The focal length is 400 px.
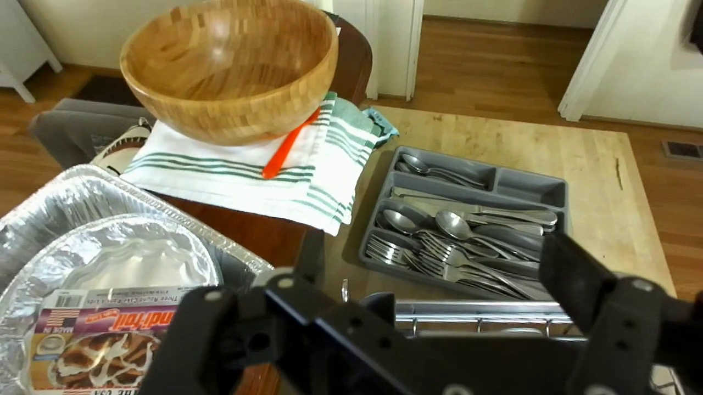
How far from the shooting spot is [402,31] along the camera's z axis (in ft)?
6.36

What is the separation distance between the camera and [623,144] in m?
0.81

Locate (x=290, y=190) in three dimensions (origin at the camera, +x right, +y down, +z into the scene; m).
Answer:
(-0.084, -0.012, 0.530)

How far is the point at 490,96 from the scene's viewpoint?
7.441ft

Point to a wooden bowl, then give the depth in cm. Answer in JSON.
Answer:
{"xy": [233, 118], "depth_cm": 45.6}

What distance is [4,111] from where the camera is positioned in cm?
226.5

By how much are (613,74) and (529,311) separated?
77.19 inches

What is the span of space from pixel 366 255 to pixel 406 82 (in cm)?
170.9

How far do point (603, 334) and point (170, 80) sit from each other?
0.63m

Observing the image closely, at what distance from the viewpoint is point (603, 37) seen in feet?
6.01

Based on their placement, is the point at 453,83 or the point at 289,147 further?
the point at 453,83

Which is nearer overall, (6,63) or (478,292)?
(478,292)

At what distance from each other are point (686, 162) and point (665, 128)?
244 mm

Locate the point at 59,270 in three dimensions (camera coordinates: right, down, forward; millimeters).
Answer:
(-321, 77, 439)

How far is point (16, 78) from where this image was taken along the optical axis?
88.24 inches

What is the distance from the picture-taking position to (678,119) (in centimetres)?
211.8

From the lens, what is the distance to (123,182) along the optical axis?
46.7 cm

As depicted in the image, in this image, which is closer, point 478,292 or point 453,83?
point 478,292
